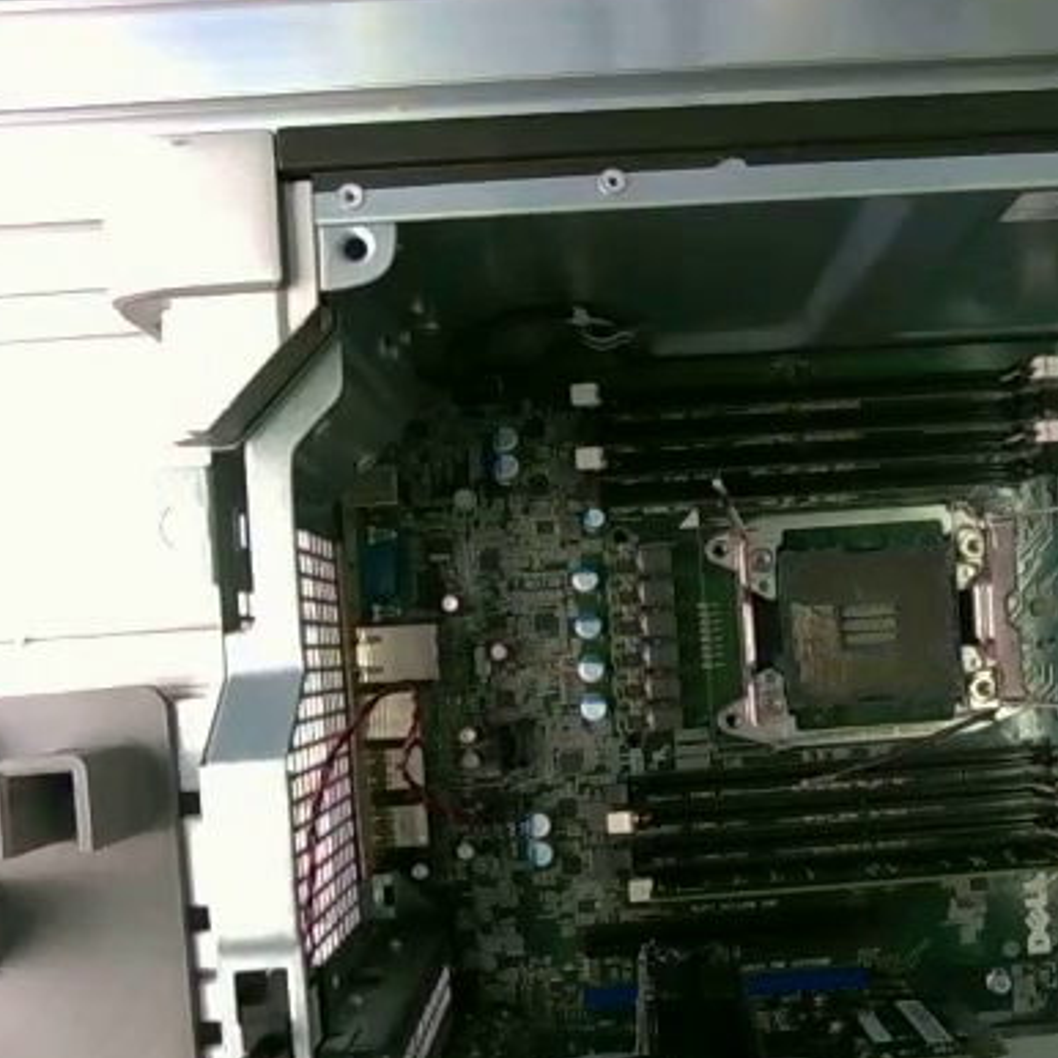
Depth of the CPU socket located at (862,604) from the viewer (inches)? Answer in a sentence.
The estimated depth of the CPU socket located at (862,604) from the camera is 14.0 in.

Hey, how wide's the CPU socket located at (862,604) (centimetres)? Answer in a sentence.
The CPU socket located at (862,604) has a width of 7.9 cm.

